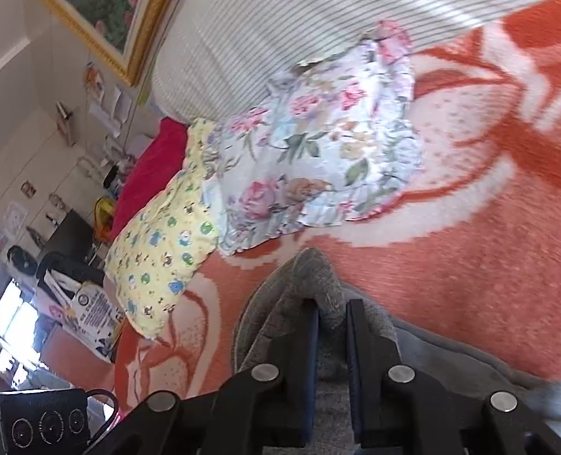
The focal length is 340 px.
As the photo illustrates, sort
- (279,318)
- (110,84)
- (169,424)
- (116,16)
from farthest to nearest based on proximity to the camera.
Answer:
(110,84)
(116,16)
(279,318)
(169,424)

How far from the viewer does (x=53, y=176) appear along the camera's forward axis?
242.4 centimetres

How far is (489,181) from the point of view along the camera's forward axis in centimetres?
26.9

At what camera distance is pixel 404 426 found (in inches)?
2.39

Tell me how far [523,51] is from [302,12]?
1.079 feet

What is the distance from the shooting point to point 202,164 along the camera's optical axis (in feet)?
2.463

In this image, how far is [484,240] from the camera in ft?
0.791

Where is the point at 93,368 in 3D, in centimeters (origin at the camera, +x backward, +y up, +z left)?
(-192.1, -95.9, 133.3)

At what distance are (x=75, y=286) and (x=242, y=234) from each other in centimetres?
147.9

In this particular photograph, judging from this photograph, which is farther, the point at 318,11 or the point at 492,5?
the point at 318,11

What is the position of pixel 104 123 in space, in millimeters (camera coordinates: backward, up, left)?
(-1835, 633, 1126)

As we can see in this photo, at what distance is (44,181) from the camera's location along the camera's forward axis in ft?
7.805

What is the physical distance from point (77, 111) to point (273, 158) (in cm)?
216.6

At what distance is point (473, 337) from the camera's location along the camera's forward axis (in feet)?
0.660

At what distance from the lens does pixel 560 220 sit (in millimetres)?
181

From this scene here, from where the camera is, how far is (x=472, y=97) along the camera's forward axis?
1.163 ft

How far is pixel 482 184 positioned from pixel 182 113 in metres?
0.758

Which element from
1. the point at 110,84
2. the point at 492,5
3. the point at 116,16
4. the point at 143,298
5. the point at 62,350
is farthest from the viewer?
the point at 62,350

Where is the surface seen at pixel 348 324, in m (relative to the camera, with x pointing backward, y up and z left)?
(-0.100, -0.030, -0.020)

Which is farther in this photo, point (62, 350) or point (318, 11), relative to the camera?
point (62, 350)

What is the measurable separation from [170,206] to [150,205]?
0.130m

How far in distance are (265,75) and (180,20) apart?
0.249 m
